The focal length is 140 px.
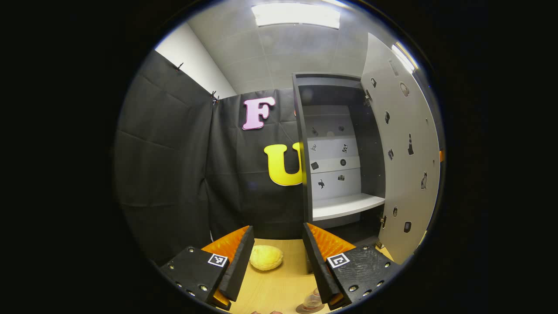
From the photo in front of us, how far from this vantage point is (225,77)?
236.9 cm

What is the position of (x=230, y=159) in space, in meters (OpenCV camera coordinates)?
(-0.359, 0.005, 1.022)

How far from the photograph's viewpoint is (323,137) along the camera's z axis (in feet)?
2.44

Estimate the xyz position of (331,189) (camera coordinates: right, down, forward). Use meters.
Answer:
(0.291, 0.187, 0.700)

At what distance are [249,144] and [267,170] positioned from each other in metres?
0.27

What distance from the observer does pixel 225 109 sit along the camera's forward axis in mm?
1195

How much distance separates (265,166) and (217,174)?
40.7 centimetres

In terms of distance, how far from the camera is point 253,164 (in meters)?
0.97

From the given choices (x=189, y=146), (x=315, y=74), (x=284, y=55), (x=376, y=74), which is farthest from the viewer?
(x=284, y=55)

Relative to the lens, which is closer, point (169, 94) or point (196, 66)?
point (169, 94)

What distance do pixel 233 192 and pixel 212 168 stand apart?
0.29 m

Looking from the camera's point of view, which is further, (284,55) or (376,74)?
(284,55)

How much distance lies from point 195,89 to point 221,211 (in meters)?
1.30

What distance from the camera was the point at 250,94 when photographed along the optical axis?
3.887ft

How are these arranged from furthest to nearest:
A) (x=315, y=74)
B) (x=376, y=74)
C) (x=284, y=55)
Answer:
1. (x=284, y=55)
2. (x=315, y=74)
3. (x=376, y=74)

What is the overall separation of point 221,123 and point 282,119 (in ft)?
1.86

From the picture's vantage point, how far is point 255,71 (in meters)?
2.27

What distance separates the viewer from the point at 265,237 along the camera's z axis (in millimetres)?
855

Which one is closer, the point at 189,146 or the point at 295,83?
the point at 295,83

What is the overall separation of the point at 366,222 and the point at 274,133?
2.993 feet

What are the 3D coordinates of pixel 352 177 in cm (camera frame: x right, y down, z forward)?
(42.0, 12.1, 69.6)

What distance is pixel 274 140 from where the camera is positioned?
99.6cm

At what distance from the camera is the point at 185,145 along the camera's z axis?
0.91 metres
